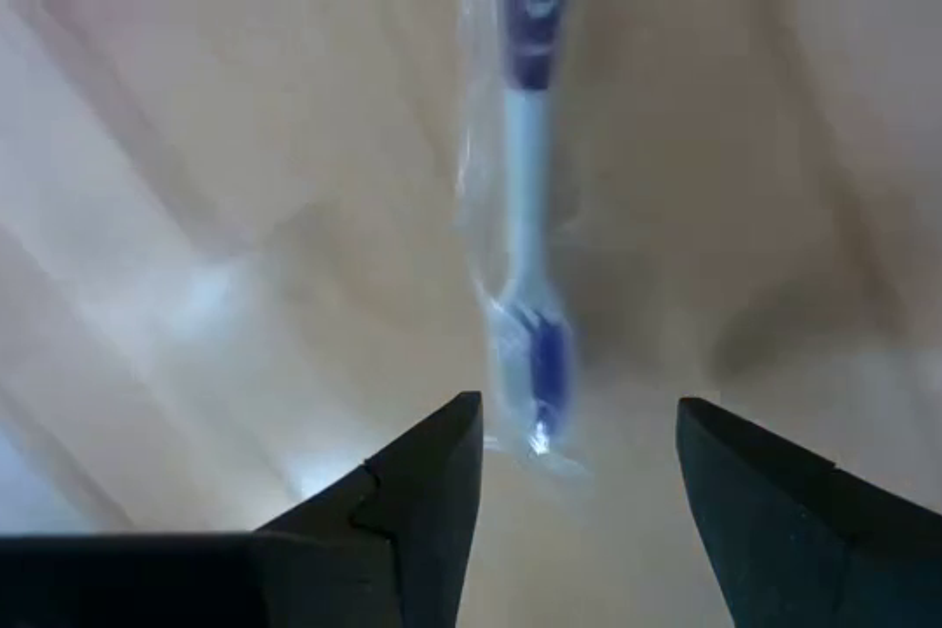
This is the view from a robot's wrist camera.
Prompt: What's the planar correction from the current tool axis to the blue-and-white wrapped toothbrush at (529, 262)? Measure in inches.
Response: left: 0.4 in; up: 1.1 in

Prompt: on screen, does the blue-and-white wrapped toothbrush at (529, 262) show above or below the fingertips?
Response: above

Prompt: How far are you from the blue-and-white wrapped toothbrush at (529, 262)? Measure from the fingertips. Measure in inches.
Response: approx 1.2 in

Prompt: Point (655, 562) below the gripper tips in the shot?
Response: yes

